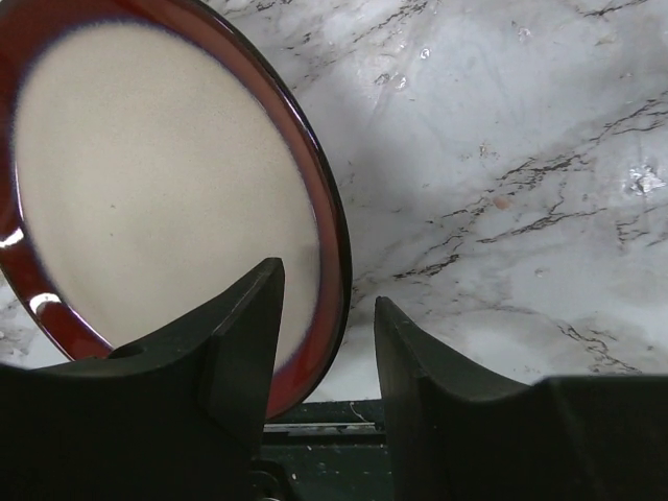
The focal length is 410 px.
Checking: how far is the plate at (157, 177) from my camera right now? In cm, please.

~18.8 centimetres

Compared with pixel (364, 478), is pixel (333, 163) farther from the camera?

nope

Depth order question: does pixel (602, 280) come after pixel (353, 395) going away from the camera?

nope

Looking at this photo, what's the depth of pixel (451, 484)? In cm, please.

~6.4 centimetres

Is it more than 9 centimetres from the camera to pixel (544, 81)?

yep

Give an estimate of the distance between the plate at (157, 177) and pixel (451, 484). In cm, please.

~17.6 centimetres

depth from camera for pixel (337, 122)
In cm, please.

~17.2 centimetres

